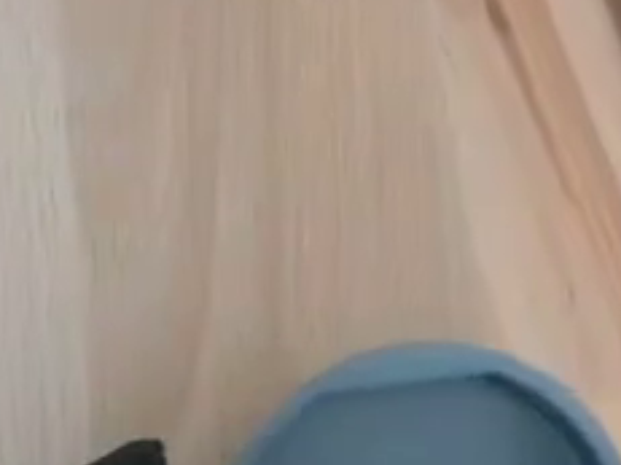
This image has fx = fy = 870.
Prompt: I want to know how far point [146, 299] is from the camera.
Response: 178 millimetres

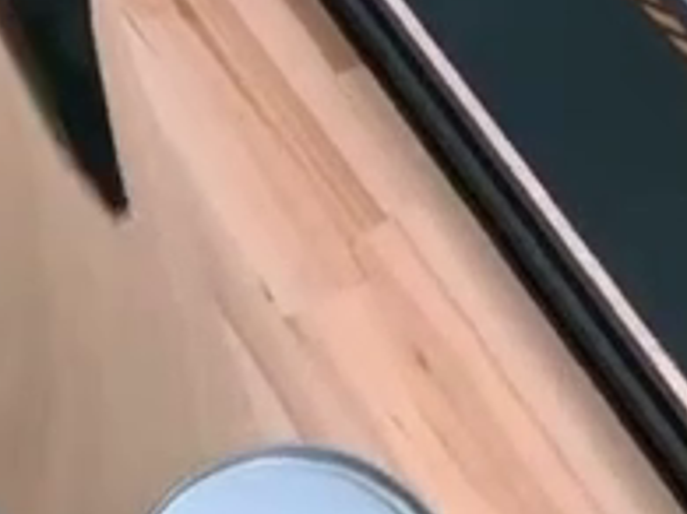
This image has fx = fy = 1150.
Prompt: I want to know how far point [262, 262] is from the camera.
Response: 508 millimetres

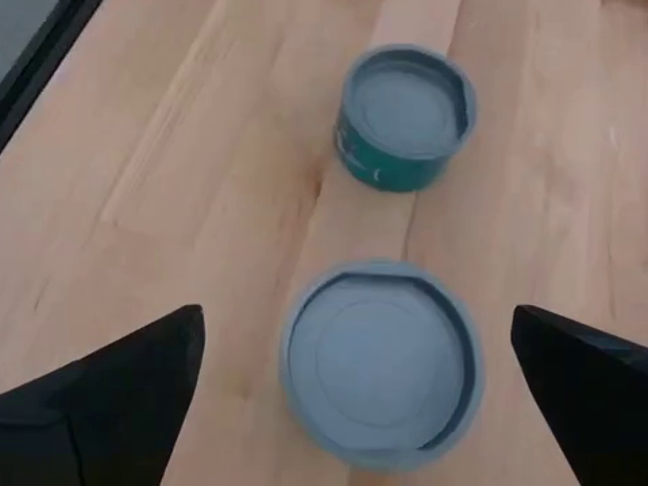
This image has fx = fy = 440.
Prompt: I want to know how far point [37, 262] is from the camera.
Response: 189 millimetres

